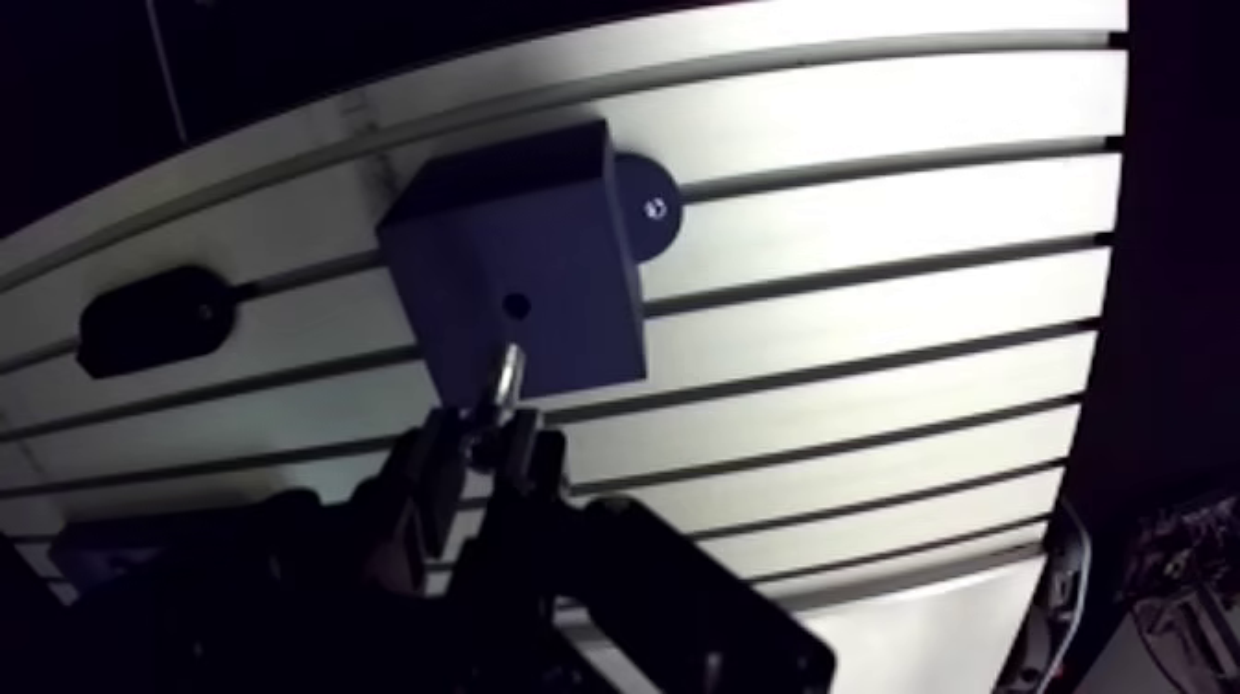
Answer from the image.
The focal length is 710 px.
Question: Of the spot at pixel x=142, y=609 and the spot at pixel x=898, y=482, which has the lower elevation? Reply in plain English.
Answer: The spot at pixel x=898, y=482 is lower.

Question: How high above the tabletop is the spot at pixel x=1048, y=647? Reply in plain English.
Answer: It's 2.6 cm up.

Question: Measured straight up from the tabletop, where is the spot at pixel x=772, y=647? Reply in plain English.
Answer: It's 21.6 cm up.

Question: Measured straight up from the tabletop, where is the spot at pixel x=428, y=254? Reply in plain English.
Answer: Its height is 7.1 cm.

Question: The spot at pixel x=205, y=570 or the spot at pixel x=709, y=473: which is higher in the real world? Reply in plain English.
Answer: It's the spot at pixel x=205, y=570.

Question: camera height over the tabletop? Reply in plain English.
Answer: It's 27.0 cm up.

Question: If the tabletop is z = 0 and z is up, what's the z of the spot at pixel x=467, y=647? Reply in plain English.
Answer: It's 21.9 cm up.

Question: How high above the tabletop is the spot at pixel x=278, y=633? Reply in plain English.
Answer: It's 22.0 cm up.

